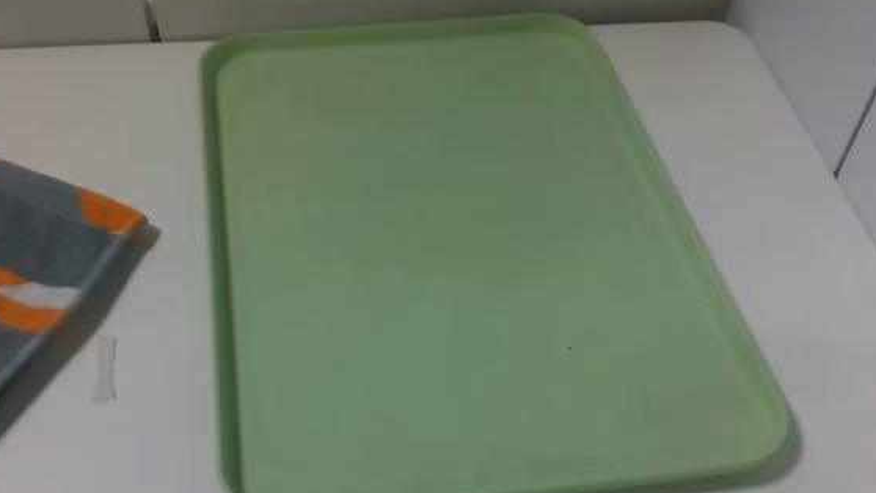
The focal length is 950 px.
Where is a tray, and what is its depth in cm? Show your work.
Position in the image: (471, 251)
Edges: (214, 293), (702, 244)
Span in the image = sqrt((702 - 214)^2 + (293 - 244)^2) = 490 px
Physical span ≈ 25.3 cm
Distance from the camera = focal length * physical span / span in the image = 950 * 25.3 / 490 = 49.1 cm
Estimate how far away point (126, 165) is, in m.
0.54
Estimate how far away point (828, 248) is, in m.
0.51
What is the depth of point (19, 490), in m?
0.41
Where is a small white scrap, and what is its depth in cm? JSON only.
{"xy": [105, 369], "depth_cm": 45.5}
